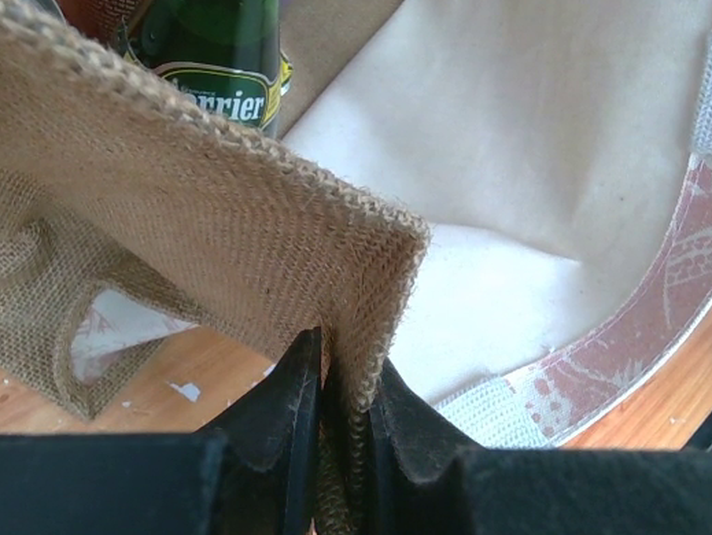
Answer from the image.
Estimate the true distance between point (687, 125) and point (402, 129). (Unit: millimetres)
144
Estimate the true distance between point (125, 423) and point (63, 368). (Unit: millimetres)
39
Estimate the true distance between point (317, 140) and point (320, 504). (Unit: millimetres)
219
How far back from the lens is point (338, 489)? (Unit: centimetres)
11
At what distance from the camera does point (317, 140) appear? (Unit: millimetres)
291
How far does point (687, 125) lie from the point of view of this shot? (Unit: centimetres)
19
